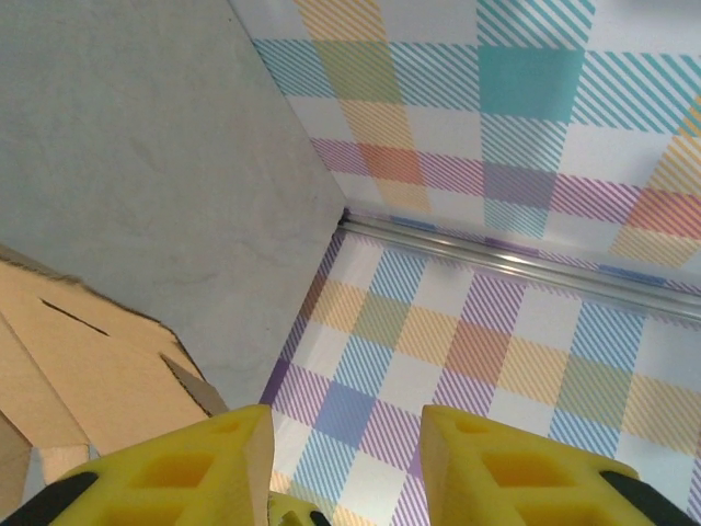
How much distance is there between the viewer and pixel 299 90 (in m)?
0.544

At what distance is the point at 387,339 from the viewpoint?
772mm

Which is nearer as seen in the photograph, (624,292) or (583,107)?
(583,107)

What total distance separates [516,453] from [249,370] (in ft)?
2.073

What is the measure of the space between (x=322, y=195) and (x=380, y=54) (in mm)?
312

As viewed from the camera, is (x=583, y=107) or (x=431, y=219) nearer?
(x=583, y=107)

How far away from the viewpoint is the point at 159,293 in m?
0.461

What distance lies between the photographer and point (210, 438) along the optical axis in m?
0.073

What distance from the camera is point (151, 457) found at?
0.226 feet

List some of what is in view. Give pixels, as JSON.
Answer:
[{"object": "box", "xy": [88, 368]}]

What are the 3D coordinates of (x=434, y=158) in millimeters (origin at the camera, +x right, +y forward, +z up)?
(120, 573, 142)

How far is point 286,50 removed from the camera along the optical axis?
0.485 meters

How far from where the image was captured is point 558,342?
0.686 meters

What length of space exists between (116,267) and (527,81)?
42.5 cm

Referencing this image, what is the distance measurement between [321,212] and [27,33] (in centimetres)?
47.9

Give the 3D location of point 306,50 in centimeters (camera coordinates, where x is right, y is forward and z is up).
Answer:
(-4.2, 47.4, 23.6)

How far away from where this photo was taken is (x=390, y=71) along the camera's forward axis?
1.493 feet
